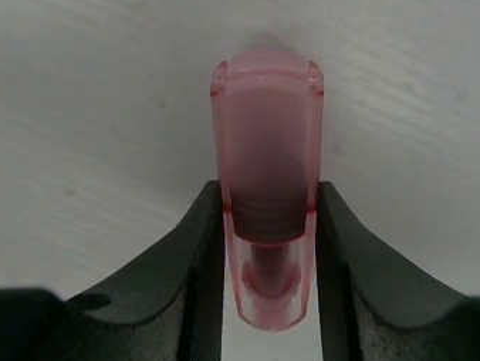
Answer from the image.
### From where this photo was taken, how far away is the pink eraser? Use a full sentence.
The z-distance from the camera to the pink eraser is 126 mm.

### Tell me how wide the pink eraser is. Use a full sentence.
A gripper closing on the pink eraser needs an opening of about 23 mm.

